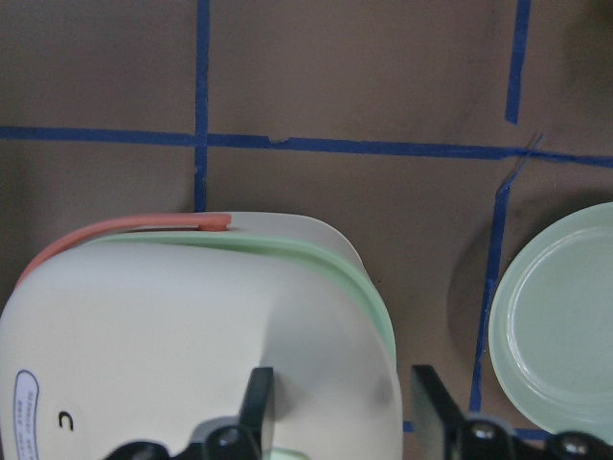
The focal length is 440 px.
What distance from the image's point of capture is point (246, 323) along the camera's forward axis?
177 mm

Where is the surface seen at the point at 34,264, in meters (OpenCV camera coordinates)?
(-0.146, 0.020, 0.232)

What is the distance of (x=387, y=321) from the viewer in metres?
0.213

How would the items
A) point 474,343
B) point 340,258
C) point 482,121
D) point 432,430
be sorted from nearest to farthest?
point 432,430 < point 340,258 < point 482,121 < point 474,343

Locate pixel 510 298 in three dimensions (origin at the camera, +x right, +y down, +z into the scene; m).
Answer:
(0.156, 0.057, 0.350)

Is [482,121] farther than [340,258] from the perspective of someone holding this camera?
Yes

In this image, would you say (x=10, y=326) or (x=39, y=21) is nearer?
(x=10, y=326)

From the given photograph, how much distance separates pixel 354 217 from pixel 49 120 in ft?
0.861

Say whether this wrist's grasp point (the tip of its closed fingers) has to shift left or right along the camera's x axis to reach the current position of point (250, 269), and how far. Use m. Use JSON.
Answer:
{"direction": "left", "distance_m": 0.037}

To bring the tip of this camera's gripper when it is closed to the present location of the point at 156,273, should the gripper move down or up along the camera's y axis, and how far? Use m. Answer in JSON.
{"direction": "up", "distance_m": 0.040}

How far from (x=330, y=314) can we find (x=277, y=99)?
22.3 centimetres

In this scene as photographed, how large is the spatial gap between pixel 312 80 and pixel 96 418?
10.59 inches

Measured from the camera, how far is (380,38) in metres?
0.340

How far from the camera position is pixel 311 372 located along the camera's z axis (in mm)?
171

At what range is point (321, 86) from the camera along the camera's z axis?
1.141ft

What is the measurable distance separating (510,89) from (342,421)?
28.8 cm

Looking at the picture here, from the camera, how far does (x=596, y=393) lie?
1.214ft

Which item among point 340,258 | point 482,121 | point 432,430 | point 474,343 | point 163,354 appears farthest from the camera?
point 474,343

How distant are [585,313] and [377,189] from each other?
0.198 metres

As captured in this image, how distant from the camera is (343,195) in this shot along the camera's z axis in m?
0.361

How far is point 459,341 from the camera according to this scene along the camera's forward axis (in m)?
0.376

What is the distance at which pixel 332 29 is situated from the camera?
340 mm

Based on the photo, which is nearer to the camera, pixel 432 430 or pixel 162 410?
pixel 432 430

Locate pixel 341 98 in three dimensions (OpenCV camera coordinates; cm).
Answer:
(2.3, -10.1, 34.9)

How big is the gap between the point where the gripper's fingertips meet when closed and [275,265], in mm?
58

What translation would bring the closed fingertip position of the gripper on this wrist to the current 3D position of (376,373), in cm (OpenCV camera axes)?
(1.6, 0.0, 2.2)

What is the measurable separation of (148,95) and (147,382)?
24.8 cm
